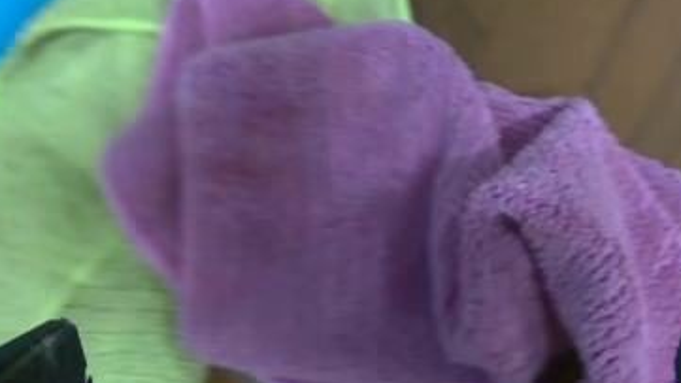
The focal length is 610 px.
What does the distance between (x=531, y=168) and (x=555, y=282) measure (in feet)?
0.096

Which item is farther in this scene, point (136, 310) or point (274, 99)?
point (136, 310)

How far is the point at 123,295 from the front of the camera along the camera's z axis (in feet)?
0.776

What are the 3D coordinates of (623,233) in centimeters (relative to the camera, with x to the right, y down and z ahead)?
(7.2, 1.1, 15.4)

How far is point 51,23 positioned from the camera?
24.7 centimetres

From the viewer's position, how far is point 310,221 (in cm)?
20.7

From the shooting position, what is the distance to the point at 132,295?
0.235 meters

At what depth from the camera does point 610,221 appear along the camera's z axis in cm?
15.3

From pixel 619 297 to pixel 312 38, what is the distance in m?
0.123

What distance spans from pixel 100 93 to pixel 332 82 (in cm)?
9.6

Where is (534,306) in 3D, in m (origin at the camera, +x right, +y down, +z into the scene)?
(0.051, 0.030, 0.161)

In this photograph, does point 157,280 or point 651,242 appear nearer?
point 651,242

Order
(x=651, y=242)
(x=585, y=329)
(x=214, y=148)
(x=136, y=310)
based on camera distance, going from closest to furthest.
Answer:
(x=585, y=329)
(x=651, y=242)
(x=214, y=148)
(x=136, y=310)

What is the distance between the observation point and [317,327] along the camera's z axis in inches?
8.04

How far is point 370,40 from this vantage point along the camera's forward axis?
20.2 cm

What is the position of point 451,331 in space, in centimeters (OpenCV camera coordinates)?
(3.0, 3.7, 16.6)

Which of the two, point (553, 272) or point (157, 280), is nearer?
point (553, 272)

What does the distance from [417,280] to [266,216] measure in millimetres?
55

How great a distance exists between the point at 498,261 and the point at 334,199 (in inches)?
2.57

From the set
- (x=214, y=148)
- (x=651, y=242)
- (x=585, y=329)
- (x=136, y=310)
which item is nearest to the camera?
(x=585, y=329)

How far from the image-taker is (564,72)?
233 mm

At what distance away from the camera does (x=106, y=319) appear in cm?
23.6
